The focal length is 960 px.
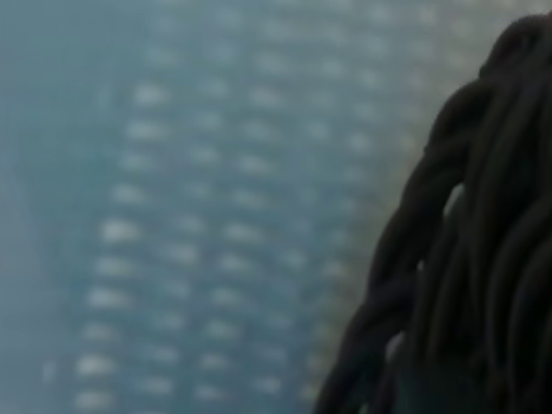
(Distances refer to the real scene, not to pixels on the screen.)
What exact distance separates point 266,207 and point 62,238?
0.094ft

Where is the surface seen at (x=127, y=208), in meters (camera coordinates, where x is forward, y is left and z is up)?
(0.116, 0.018, 0.000)

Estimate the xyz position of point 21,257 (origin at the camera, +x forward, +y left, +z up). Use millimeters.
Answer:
(109, 29, -6)

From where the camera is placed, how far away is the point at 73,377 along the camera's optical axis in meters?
0.117

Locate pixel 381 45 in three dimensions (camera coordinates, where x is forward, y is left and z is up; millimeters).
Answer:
(133, -14, 22)

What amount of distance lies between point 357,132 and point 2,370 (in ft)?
0.184

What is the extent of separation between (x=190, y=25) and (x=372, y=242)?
43mm

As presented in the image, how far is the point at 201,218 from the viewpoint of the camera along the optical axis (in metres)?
0.122

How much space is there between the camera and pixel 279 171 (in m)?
0.128

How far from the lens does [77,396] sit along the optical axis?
118 millimetres

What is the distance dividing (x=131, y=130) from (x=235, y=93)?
1.5 cm

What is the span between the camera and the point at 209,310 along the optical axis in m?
0.126

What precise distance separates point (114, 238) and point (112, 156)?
1.0 cm

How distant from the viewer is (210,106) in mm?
119

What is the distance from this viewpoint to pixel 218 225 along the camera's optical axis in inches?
4.89

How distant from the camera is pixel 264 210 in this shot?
5.03 inches

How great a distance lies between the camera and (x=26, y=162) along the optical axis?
10.7cm
